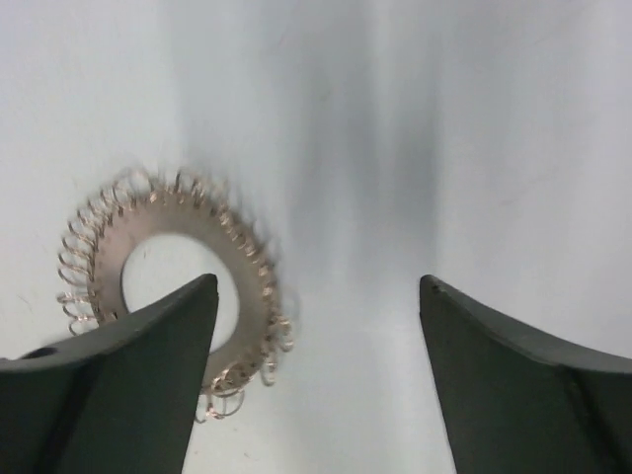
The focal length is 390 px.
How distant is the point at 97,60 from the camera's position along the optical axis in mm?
236

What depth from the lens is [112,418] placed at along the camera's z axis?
75 millimetres

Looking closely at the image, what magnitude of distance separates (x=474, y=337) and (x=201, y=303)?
3.37 inches

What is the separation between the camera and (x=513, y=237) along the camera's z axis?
8.00 inches

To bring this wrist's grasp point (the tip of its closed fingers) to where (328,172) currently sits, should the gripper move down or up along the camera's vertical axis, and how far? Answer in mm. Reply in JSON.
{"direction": "up", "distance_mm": 55}

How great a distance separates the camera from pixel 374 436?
0.245 meters

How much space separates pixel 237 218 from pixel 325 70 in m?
0.099

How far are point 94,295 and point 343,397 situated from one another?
0.187 m

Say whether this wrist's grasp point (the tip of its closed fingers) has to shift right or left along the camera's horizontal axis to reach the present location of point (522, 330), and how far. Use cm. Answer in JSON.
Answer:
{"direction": "right", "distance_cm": 4.9}

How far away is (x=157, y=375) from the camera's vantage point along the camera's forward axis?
0.096 metres

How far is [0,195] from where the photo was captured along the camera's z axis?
273mm

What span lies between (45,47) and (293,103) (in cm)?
16.8

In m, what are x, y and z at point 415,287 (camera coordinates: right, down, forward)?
(0.054, 0.028, 0.220)

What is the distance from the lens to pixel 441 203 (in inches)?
8.18

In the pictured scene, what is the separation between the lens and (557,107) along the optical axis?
187 mm

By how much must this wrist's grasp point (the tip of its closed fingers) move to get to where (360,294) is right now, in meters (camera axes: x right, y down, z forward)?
(0.025, 0.016, 0.079)

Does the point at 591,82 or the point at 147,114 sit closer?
the point at 591,82

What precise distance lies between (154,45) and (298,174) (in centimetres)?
11.5

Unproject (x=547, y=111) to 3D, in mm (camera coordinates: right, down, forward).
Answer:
(112, -63, 188)

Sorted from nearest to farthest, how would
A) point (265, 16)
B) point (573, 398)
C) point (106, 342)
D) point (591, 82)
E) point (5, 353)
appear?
1. point (573, 398)
2. point (106, 342)
3. point (591, 82)
4. point (265, 16)
5. point (5, 353)

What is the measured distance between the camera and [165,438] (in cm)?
10.0

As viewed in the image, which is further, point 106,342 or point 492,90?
point 492,90

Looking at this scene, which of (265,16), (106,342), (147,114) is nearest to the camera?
(106,342)

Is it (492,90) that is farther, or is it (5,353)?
(5,353)

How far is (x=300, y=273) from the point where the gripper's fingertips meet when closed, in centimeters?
8.5

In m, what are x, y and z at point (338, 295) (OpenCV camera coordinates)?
(0.011, 0.034, 0.231)

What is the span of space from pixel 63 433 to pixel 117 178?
0.219 m
